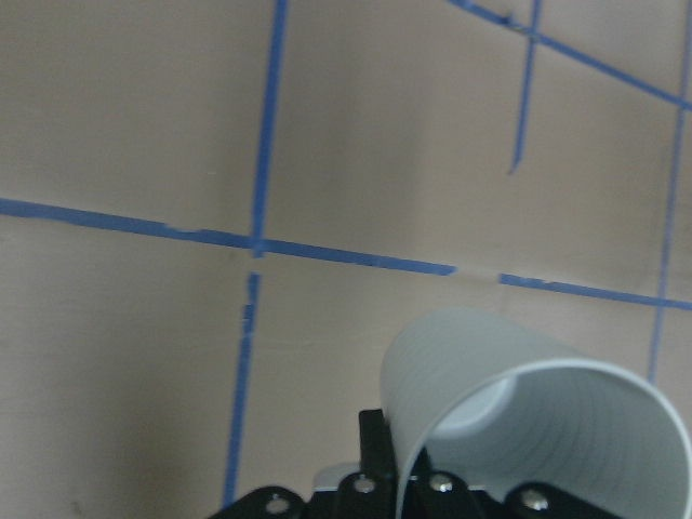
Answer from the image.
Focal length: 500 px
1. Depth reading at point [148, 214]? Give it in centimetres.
33.9 cm
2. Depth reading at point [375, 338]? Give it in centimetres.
42.4 cm
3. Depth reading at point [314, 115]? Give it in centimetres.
38.4 cm
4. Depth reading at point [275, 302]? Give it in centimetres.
38.3 cm
